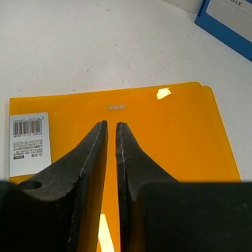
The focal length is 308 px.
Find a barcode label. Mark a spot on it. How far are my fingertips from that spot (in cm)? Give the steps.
Where the fingertips would meet: pixel (111, 130), depth ≈ 14.9 cm
Barcode label: pixel (29, 136), depth ≈ 33.8 cm
Ahead = object depth - fingertip depth = 33.8 - 14.9 = 18.9 cm
Right of the fingertips ≈ -9.9 cm
Down from the fingertips ≈ 2.8 cm
Straight-line distance = √(ahead² + right² + down²) = √(18.9² + (-9.9)² + 2.8²) = 21.5 cm
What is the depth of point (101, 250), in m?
0.291
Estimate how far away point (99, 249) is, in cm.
29.1
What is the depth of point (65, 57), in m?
0.406
